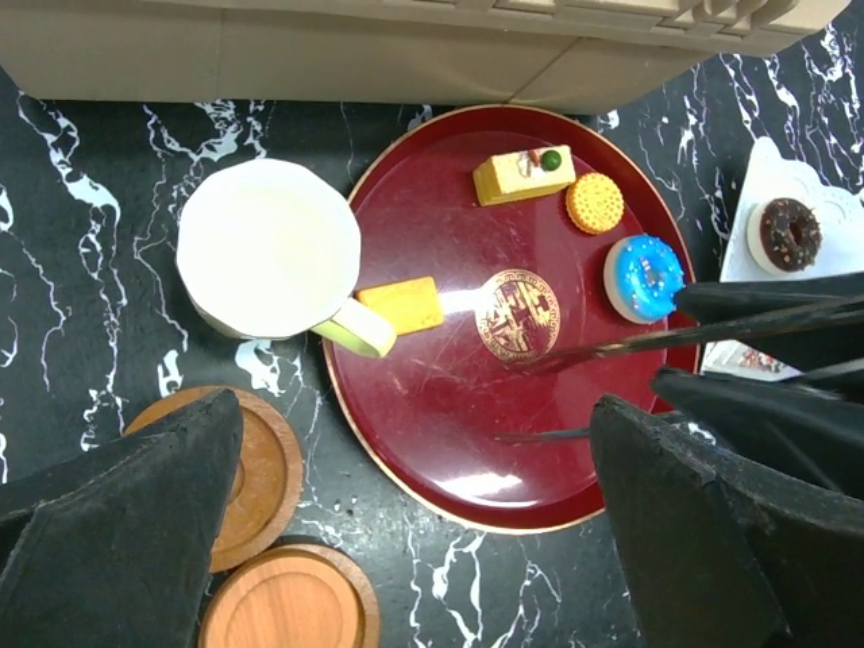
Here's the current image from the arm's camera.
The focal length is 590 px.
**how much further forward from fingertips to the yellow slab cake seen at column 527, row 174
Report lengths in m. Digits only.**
0.258

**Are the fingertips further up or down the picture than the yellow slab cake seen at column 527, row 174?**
down

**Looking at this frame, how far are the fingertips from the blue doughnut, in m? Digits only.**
0.341

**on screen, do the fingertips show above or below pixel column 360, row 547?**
above

